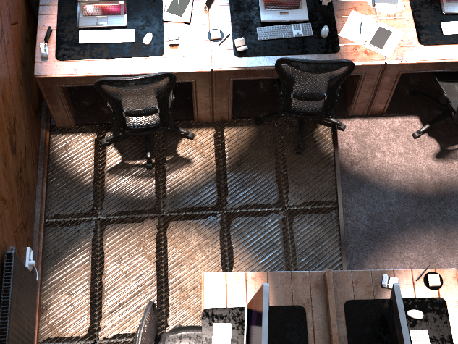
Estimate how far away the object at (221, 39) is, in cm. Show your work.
Edges: (208, 33), (227, 38)
Physical size ≈ 15.9 cm
Size in the image = √((227 - 208)² + (38 - 33)²) = 20 px
Focal length ≈ 640 px
Depth = focal length × physical size / size in the image = 640 × 15.9 / 20 = 508.8 cm
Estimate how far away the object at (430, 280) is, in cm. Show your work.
Edges: (420, 273), (441, 286)
Physical size ≈ 16.9 cm
Size in the image = √((441 - 420)² + (286 - 273)²) = 25 px
Depth = focal length × physical size / size in the image = 640 × 16.9 / 25 = 432.6 cm
